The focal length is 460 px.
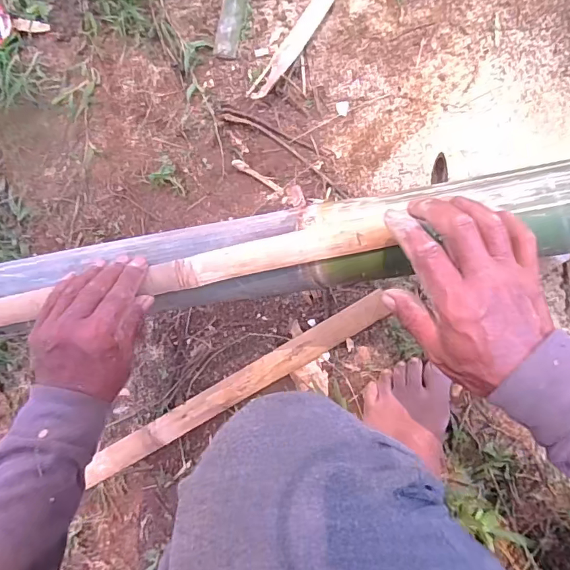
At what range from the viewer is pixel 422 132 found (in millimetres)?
619

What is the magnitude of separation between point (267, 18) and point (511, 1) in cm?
34.5

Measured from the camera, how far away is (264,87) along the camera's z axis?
655 mm

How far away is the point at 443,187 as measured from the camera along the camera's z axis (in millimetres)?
407

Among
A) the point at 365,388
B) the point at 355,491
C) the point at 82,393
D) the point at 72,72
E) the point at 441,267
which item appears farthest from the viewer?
the point at 72,72

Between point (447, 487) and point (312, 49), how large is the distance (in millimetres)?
610

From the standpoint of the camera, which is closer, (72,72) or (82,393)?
(82,393)

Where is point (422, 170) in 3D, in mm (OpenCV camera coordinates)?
(185, -154, 609)

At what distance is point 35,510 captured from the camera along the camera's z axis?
0.35 metres

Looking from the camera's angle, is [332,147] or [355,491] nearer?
[355,491]

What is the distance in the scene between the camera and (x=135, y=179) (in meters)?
0.69

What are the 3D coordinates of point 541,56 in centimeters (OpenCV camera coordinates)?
(34.5, -30.7, 59.8)

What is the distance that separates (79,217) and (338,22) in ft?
1.58

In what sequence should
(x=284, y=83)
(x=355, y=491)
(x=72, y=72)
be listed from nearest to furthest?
(x=355, y=491) → (x=284, y=83) → (x=72, y=72)

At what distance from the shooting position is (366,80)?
0.64 m

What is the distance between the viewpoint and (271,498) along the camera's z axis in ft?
0.64

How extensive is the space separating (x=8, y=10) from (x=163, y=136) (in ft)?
1.16

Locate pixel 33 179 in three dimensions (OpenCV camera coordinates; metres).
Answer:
(-0.391, -0.165, 0.723)

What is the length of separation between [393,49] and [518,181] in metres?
0.36

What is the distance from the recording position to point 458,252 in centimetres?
31.4

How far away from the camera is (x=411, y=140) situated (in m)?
0.62

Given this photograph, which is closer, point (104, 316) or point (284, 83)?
point (104, 316)

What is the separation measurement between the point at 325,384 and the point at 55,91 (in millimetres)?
612
